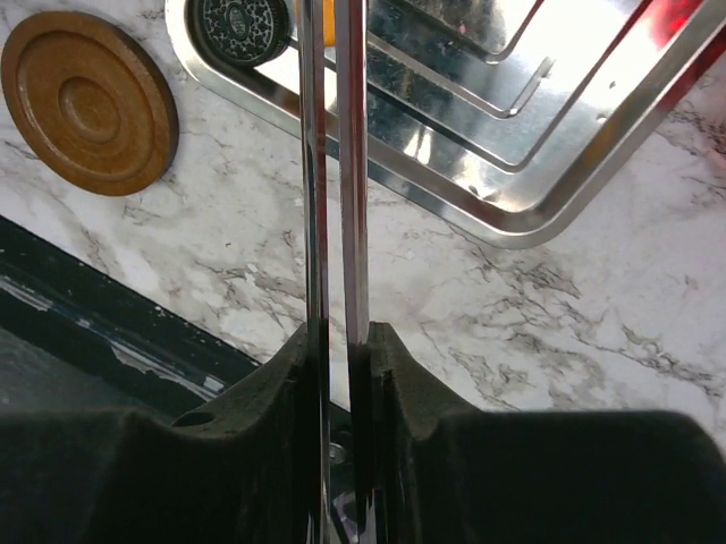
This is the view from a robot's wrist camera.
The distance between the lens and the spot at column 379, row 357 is 10.6 cm.
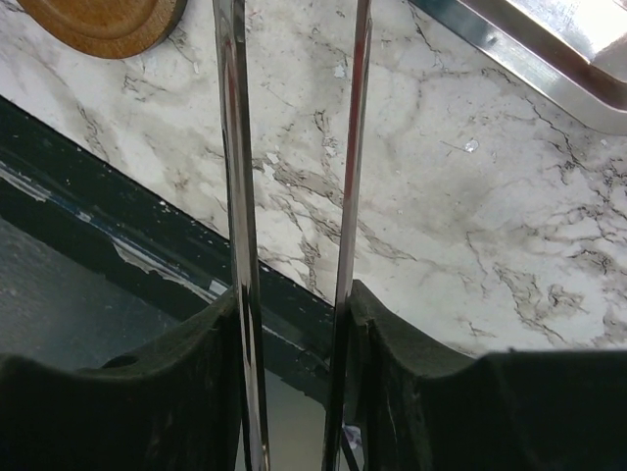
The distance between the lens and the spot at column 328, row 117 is 21.9 cm.
